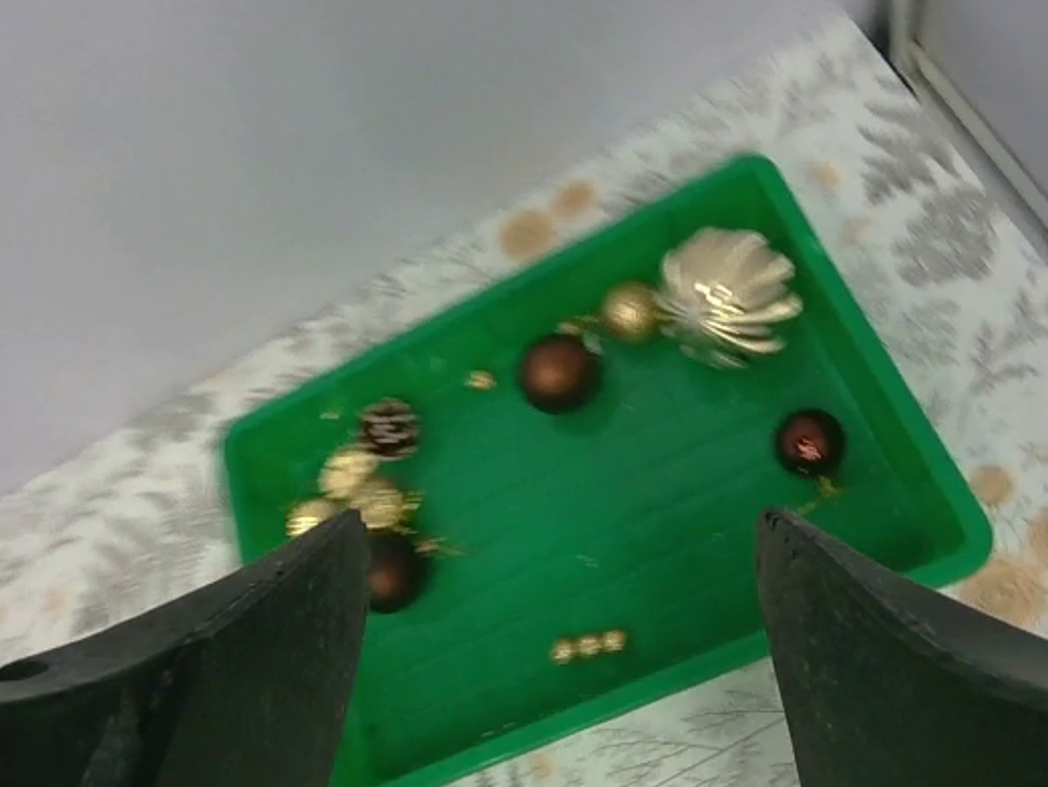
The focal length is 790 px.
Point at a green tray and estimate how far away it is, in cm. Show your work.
Location: (602, 518)
Edges: (498, 284), (662, 695)
Apparent span = √((662 − 498)² + (695 − 284)²) = 443 px
True span ≈ 24.2 cm
Distance = focal length × true span ÷ apparent span = 790 × 24.2 ÷ 443 = 43.2 cm
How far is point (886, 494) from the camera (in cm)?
40.8
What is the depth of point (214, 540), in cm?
54.6
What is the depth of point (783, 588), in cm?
13.2
